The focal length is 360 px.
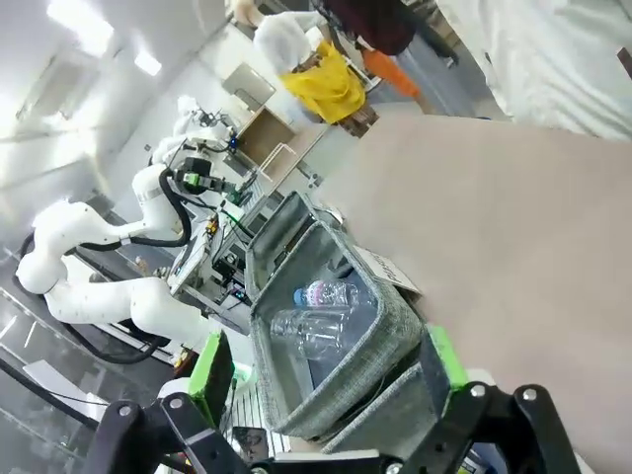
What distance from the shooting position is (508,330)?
0.321 m

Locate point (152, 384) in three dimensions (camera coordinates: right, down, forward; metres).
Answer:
(-1.626, 1.381, 3.126)

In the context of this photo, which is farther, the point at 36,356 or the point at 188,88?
the point at 188,88

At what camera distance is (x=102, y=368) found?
2789mm

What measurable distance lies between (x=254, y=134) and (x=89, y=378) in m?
2.548

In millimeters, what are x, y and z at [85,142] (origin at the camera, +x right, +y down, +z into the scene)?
(-2501, -1108, 3219)

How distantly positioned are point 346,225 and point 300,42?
1.791 m

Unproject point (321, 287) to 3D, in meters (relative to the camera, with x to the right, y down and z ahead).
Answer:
(0.007, 0.067, 0.558)

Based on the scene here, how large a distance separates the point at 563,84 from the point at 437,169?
0.274m

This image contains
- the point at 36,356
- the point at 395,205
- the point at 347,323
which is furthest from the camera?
the point at 36,356

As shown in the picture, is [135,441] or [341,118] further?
[341,118]

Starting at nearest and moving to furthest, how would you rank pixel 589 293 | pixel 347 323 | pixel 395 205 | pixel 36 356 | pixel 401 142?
pixel 589 293, pixel 347 323, pixel 395 205, pixel 401 142, pixel 36 356

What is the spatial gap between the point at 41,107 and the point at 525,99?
115.94 inches

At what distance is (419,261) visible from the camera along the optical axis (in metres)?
0.503

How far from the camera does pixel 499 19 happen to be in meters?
0.419

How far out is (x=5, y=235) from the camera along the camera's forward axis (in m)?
2.440

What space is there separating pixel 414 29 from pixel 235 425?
1.896m

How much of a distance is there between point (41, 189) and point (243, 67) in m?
3.318

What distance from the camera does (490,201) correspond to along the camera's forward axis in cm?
44.9

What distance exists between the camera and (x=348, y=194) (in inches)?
33.58

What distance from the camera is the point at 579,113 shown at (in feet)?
1.219

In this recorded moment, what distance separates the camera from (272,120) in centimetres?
247.7

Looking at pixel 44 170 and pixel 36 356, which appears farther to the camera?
pixel 44 170
